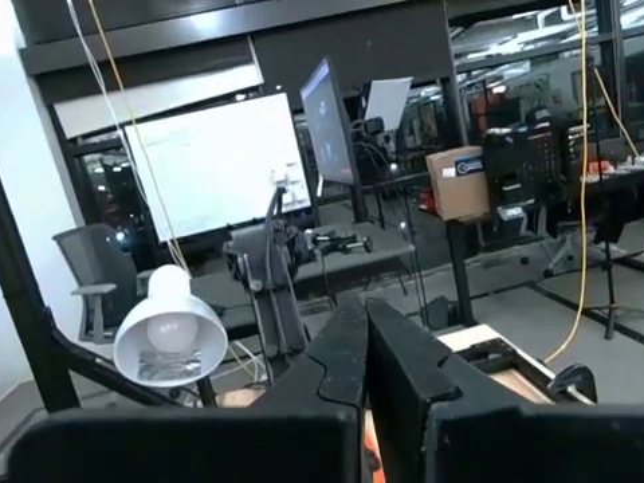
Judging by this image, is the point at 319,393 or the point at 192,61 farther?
the point at 192,61

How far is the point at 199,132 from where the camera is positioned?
314.7cm

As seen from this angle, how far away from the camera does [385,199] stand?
12.256 feet

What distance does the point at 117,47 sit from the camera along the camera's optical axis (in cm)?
319.7

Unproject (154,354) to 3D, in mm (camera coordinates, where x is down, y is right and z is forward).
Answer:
(141, -208, 543)

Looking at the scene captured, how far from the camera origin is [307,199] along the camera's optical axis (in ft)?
10.781

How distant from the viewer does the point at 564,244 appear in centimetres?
320.0

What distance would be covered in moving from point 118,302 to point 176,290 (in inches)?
96.53

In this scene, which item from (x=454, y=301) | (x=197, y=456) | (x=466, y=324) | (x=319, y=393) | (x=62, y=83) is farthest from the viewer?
(x=62, y=83)

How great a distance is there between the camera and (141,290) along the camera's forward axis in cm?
289.5

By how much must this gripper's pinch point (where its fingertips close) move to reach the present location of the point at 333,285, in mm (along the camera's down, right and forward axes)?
(94, 18, 1021)

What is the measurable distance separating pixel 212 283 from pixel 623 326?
2.212 metres

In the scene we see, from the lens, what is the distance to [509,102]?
12.280 feet

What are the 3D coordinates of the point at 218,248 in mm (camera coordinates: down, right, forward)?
(55, -777, 3278)

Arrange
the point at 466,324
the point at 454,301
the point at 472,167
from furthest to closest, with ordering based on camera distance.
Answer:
the point at 454,301 > the point at 466,324 > the point at 472,167

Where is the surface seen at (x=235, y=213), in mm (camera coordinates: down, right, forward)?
(-205, -639, 3241)

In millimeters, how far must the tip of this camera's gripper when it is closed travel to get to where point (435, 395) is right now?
49

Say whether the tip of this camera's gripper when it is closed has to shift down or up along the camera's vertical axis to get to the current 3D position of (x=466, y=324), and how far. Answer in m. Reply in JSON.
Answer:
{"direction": "down", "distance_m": 0.504}

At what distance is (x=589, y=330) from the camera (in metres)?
2.366

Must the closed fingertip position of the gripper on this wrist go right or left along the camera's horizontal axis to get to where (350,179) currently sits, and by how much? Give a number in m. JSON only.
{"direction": "right", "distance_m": 0.067}

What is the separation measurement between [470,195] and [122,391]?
2.062 metres

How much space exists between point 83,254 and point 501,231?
324.9cm

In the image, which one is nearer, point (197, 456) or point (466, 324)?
point (197, 456)

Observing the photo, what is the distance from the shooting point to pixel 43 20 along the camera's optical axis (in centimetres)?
315.1

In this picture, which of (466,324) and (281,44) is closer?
(466,324)

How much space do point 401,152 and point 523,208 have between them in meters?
1.574

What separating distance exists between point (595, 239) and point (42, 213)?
3.765 metres
